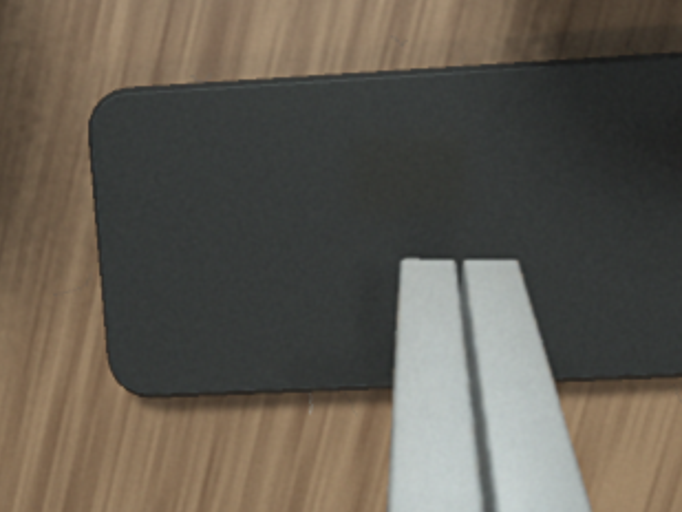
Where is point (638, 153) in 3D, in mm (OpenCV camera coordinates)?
(64, -22, 144)

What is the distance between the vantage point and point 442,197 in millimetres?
149

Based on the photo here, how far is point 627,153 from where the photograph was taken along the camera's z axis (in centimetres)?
14.4

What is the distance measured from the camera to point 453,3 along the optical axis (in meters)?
0.152

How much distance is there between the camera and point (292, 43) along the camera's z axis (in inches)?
6.16

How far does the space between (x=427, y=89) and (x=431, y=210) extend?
0.026 m

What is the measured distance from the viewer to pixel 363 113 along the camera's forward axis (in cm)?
14.9

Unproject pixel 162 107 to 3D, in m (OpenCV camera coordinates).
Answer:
(-0.039, -0.033, 0.153)

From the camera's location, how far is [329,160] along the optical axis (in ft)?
0.494

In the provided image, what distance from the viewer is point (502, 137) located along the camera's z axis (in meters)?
0.146

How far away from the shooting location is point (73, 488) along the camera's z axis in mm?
174
